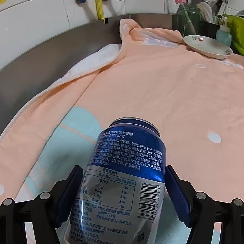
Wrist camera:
### What's the camera's distance to the peach towel at x=190, y=93?
22.4 centimetres

### Which has the larger distance to the camera, the spot at x=41, y=29 or the small white dish at x=208, y=46?
The small white dish at x=208, y=46

### camera-to-steel counter at x=15, y=93 minus camera-to-spot at x=66, y=204?
11.7 centimetres

